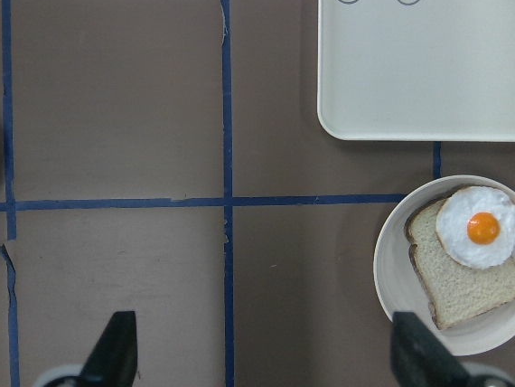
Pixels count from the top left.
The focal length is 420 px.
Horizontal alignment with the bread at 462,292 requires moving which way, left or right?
right
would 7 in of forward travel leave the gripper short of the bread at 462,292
Yes
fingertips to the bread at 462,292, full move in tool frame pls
Right 9.6 in / down 4.4 in / forward 11.6 in
